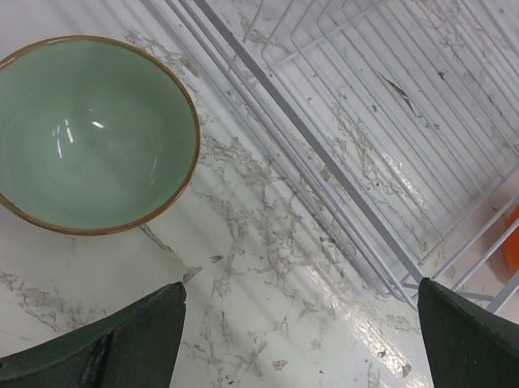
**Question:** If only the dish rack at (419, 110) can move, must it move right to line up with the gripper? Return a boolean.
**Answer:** False

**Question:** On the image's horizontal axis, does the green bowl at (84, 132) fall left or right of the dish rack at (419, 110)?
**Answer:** Left

